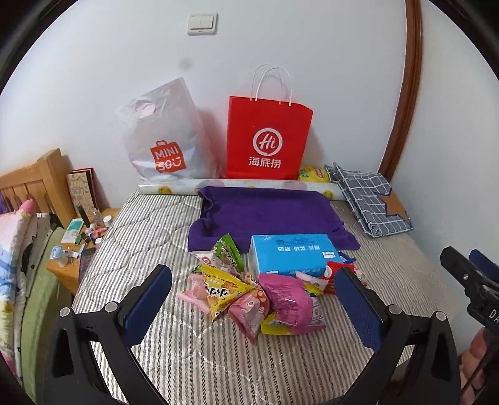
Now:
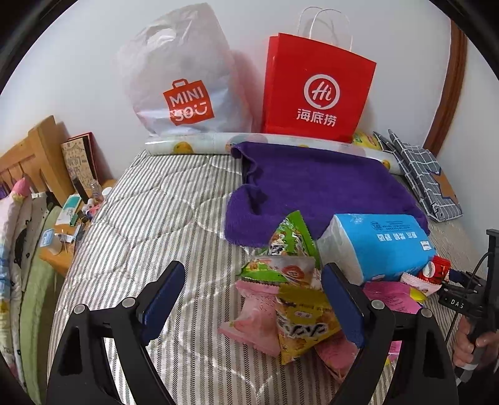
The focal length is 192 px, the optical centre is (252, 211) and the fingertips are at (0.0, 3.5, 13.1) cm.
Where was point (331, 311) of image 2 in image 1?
[232, 283]
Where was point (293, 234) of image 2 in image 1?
[222, 247]
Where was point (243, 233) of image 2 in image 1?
[197, 247]
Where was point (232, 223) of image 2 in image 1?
[191, 242]
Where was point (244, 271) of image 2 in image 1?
[195, 269]
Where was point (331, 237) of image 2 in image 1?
[251, 250]
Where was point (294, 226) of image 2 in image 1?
[226, 243]
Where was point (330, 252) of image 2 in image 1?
[250, 260]
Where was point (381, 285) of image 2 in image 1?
[273, 278]
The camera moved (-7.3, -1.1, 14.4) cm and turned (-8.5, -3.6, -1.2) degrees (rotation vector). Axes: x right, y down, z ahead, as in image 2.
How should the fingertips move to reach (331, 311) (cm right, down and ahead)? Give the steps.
Match in image 1: (232, 283)
Lens distortion: too large to triangulate
Depth ≈ 10.7 cm
Right of the camera ≈ 5.2 cm
Down from the camera ≈ 6.6 cm
Offset = (right, down, depth) - fingertips = (5.2, 6.6, 10.7) - (0.0, 3.5, 13.1) = (5.2, 3.1, -2.4) cm
Would closing now pinch that exact spot? no
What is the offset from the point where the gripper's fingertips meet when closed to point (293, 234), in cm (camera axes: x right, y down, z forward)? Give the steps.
Match in image 1: (222, 247)
Lens distortion: small
With the camera's turn undone = (222, 247) rotated by (8.5, 3.6, 1.2) degrees = (234, 217)
Disparity in x = 234 - 293 = -59 px
Pixels from centre = 234 - 252 = -18 px
Depth = (focal length * move right - pixels from centre * move ahead) / disparity = (192 * (-7.3) - (-18) * 14.4) / (-59) = (-1401.6 - (-259.2)) / (-59) = -1142.4 / (-59) = 19.4 cm
Right of the camera = (x - centre x) * depth / focal length = (293 - 252) * 19.4 / 192 = 4.1 cm
Down from the camera = (y - centre y) * depth / focal length = (234 - 211) * 19.4 / 192 = 2.3 cm
Offset = (right, down, depth) - fingertips = (4.1, 2.3, 19.4) - (0.0, 3.5, 13.1) = (4.1, -1.2, 6.3) cm
Would closing now pinch that exact spot? no
